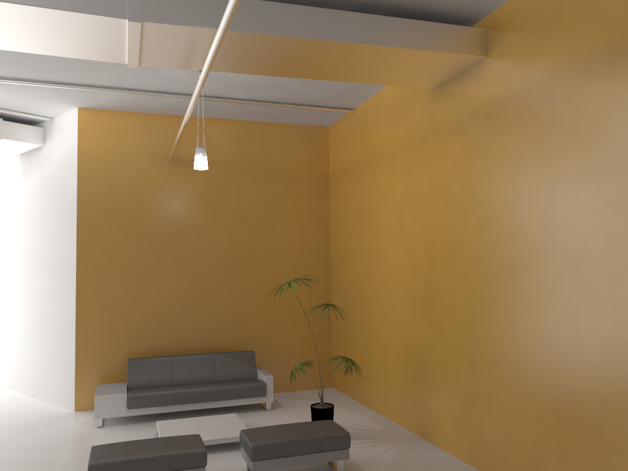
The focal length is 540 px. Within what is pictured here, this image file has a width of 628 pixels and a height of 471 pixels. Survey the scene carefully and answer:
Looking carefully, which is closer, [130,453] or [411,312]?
[130,453]

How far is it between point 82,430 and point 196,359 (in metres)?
1.80

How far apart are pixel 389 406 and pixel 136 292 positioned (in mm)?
4120

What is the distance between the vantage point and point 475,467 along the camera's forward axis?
18.0 ft

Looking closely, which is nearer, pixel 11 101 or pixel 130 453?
pixel 130 453

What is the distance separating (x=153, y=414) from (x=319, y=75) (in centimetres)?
522

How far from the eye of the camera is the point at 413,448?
20.1 ft

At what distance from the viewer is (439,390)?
613cm

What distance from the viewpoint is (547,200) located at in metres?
4.57

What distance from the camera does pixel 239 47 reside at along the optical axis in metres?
4.89

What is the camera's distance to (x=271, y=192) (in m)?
9.10

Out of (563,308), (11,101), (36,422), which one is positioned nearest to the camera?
(563,308)

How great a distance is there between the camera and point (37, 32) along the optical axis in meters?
4.49

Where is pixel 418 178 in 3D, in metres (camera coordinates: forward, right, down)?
(6.59, 1.27, -0.70)

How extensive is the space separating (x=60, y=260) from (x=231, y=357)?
3.04 m

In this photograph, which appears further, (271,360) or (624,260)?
(271,360)

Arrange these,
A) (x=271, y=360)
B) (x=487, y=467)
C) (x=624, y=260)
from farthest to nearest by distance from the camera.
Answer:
(x=271, y=360), (x=487, y=467), (x=624, y=260)

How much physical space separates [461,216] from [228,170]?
14.4 feet

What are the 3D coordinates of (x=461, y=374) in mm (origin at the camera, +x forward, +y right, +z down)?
(5732, 1555, 1464)

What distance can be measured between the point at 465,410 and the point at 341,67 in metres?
3.75

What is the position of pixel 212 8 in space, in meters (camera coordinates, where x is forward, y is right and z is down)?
(4.49, -0.84, -1.87)

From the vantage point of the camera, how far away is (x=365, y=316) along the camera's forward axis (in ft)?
26.3

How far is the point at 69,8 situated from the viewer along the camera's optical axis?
4.12 meters
